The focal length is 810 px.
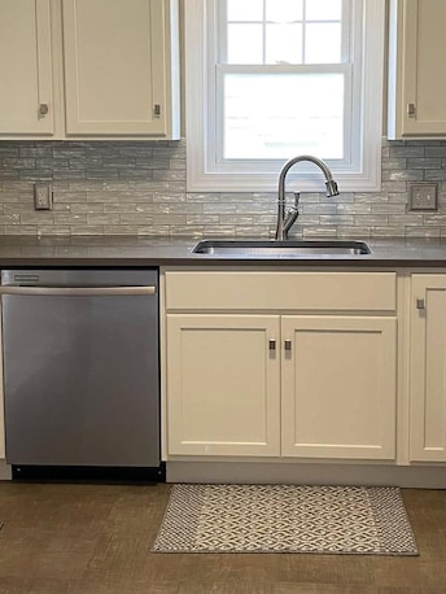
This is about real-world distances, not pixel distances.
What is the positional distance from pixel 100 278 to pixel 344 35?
1.55 meters

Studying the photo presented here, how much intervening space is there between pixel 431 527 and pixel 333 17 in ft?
7.08

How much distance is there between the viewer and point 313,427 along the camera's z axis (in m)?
3.10

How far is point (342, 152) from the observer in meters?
3.59

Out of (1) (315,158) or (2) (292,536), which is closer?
(2) (292,536)

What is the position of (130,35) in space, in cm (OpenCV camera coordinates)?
(-38, -106, 321)

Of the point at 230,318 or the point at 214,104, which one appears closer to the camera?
the point at 230,318

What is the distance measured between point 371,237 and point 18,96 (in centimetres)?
162

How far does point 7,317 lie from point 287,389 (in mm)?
1101

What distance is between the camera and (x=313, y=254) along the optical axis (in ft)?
10.6

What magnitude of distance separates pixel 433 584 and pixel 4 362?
1.73 meters

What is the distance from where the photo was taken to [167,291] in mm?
3063

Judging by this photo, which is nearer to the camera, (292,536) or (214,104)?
(292,536)

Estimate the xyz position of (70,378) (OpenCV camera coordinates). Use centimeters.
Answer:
(-58, 31, 315)

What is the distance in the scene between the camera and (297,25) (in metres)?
3.54

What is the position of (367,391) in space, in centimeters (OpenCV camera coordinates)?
(54, 35, 306)

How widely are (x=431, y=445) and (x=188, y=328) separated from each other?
39.8 inches

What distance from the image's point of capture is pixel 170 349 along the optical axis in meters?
3.10

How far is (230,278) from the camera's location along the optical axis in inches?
119

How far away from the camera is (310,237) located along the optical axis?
359cm

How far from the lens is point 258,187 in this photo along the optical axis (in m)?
3.60
